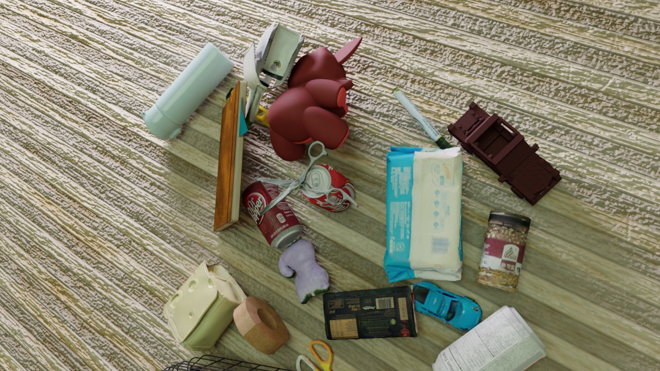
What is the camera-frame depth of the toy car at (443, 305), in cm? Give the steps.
Edges: (413, 291), (480, 320)
Physical size across the line of sight ≈ 10.6 cm
Size in the image = √((480 - 413)² + (320 - 291)²) = 73 px
Focal length ≈ 470 px
Distance from the camera = focal length × physical size / size in the image = 470 × 10.6 / 73 = 68.2 cm
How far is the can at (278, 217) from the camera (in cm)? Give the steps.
Edges: (252, 183), (292, 244)
Physical size across the line of sight ≈ 12.4 cm
Size in the image = √((292 - 252)² + (244 - 183)²) = 73 px
Distance from the camera = focal length × physical size / size in the image = 470 × 12.4 / 73 = 79.8 cm
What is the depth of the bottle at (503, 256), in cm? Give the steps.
Edges: (511, 212), (496, 288)
Physical size across the line of sight ≈ 10.9 cm
Size in the image = √((511 - 496)² + (288 - 212)²) = 77 px
Distance from the camera = focal length × physical size / size in the image = 470 × 10.9 / 77 = 66.5 cm
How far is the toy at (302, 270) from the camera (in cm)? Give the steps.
Edges: (291, 244), (319, 294)
Physical size across the line of sight ≈ 9.3 cm
Size in the image = √((319 - 291)² + (294 - 244)²) = 57 px
Distance from the camera = focal length × physical size / size in the image = 470 × 9.3 / 57 = 76.7 cm
